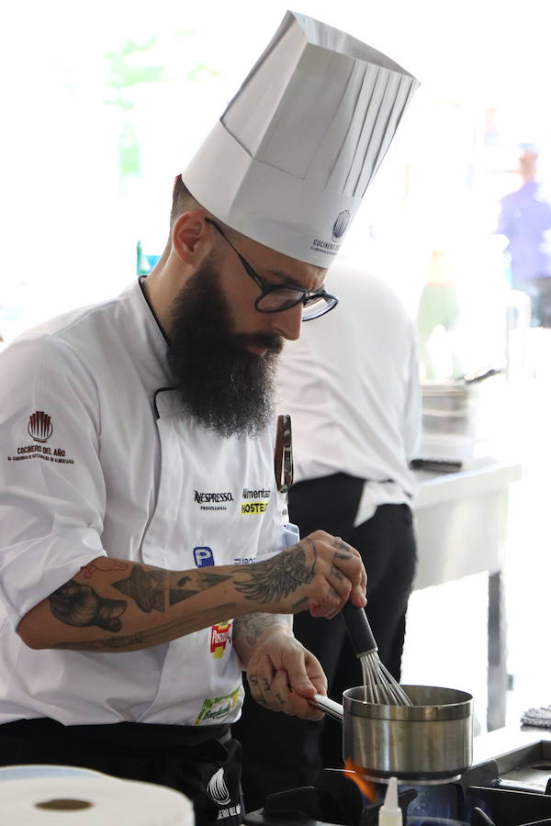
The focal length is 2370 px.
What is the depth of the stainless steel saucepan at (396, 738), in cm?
244.5
